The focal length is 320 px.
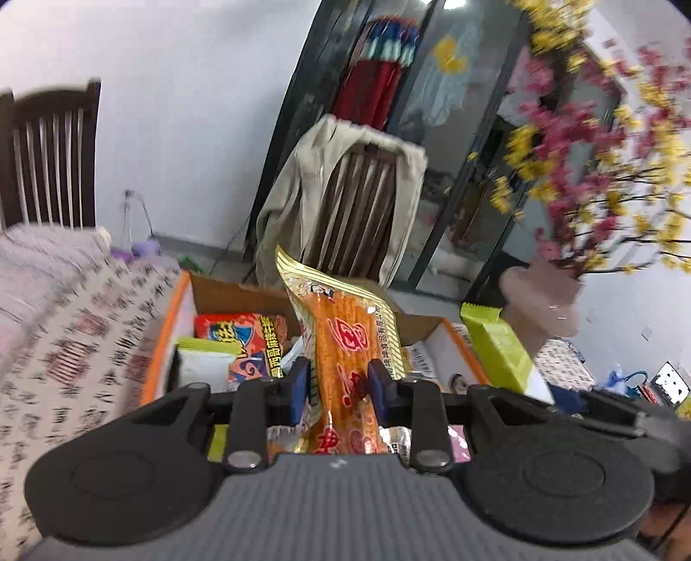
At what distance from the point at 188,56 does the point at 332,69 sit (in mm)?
729

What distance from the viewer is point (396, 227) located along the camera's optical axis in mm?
1192

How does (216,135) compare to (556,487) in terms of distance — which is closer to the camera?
(556,487)

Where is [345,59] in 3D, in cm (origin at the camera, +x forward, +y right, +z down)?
(136.5, 2.7, -116.3)

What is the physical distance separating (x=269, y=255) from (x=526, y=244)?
79.65 inches

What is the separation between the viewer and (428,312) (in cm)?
213.4

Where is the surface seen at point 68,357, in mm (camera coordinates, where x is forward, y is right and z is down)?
(232, -273, 72)

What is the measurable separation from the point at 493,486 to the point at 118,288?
427 mm

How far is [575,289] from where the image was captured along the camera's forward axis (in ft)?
1.190

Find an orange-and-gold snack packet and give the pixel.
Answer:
(346, 341)

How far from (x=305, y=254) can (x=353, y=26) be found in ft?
4.105

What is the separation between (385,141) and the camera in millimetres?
1030

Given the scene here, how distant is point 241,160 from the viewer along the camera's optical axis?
1482 mm

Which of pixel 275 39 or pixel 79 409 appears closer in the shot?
pixel 79 409

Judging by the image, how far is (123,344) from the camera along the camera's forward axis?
0.916 feet

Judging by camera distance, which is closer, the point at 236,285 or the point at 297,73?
the point at 236,285

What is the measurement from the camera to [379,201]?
3.759ft

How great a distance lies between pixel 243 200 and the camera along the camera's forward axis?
159.4cm
